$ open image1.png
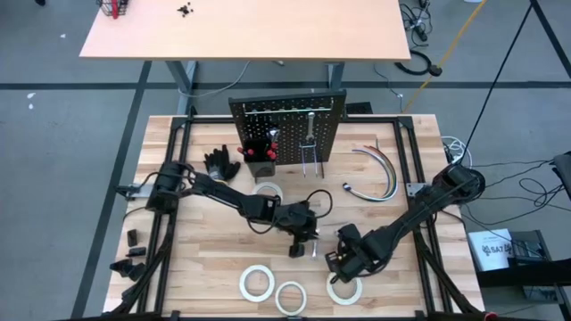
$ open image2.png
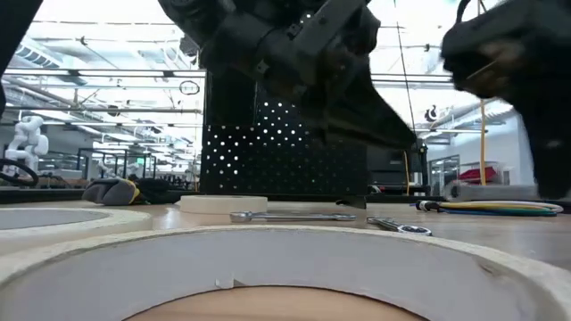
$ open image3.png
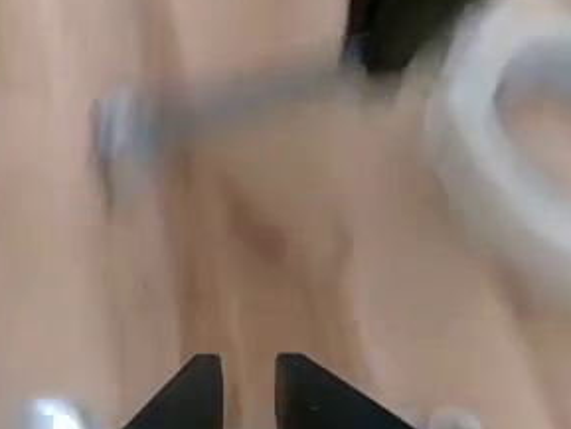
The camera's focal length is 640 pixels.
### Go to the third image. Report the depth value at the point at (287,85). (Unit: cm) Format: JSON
{"result_cm": 23.3}

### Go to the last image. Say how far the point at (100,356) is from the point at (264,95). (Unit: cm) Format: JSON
{"result_cm": 11.0}

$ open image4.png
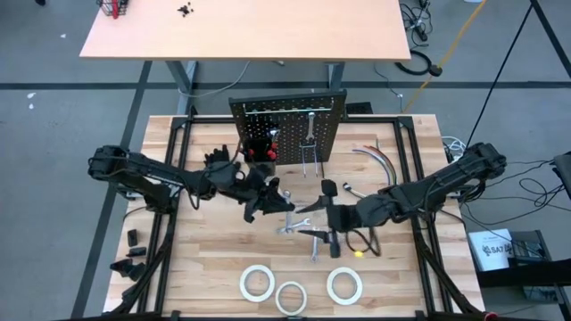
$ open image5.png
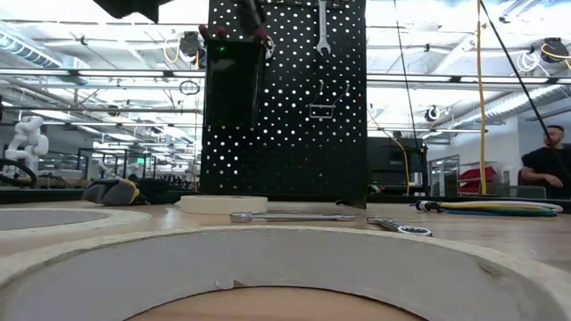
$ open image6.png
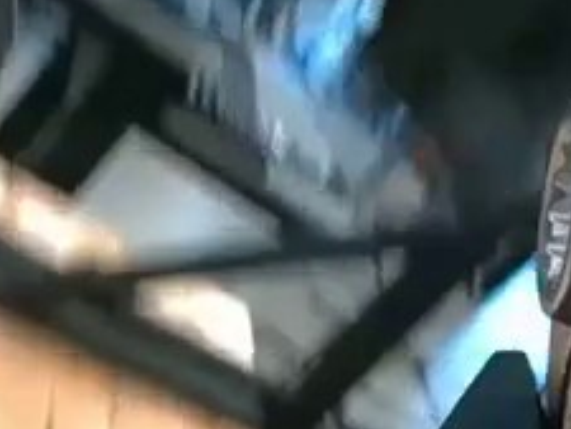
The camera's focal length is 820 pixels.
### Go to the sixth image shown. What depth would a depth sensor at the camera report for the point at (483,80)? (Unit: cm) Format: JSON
{"result_cm": 16.4}

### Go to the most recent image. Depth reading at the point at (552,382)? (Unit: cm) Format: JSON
{"result_cm": 8.8}

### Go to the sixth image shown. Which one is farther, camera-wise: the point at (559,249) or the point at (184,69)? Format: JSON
{"result": "point at (184,69)"}

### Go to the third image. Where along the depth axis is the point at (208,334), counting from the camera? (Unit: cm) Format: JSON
{"result_cm": 17.3}

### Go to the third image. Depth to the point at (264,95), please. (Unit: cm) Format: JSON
{"result_cm": 22.8}

